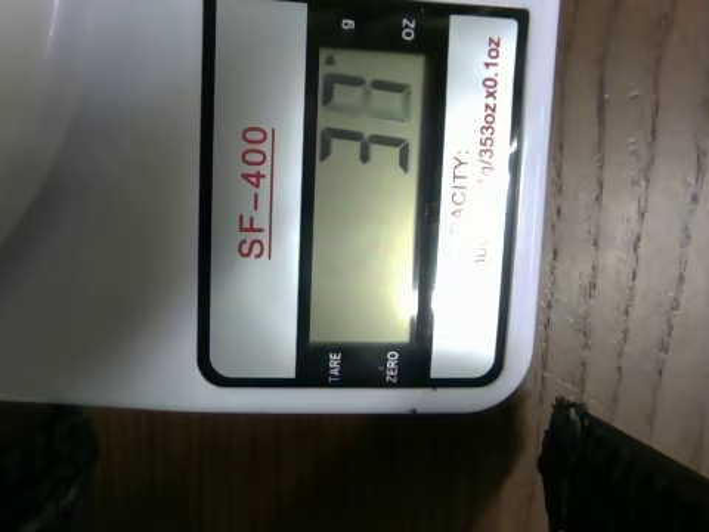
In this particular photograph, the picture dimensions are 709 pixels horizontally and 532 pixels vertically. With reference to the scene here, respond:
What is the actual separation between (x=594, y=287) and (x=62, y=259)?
0.106 meters

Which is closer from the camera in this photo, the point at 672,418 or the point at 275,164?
the point at 275,164

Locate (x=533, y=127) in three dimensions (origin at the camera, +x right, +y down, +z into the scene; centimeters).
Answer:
(3.3, -2.6, 9.1)

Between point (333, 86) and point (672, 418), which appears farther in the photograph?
point (672, 418)

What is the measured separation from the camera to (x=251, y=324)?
0.086 metres

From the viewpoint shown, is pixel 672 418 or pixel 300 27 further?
pixel 672 418

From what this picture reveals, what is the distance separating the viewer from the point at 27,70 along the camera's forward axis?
0.069 metres

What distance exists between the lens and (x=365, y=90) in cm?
8.5

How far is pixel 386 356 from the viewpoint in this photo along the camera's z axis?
8.9cm

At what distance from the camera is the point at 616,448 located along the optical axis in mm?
81

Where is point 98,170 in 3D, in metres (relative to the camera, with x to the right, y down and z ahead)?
(-0.045, -0.017, 0.080)

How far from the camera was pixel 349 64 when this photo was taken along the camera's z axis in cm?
8.5

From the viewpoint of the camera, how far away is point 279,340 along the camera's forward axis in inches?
3.41

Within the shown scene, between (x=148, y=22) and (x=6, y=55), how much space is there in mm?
23

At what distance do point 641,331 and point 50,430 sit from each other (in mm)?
120

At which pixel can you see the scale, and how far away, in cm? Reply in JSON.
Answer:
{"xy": [112, 192], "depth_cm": 8.1}

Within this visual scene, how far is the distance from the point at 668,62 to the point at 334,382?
0.311 ft

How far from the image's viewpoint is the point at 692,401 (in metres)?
0.109
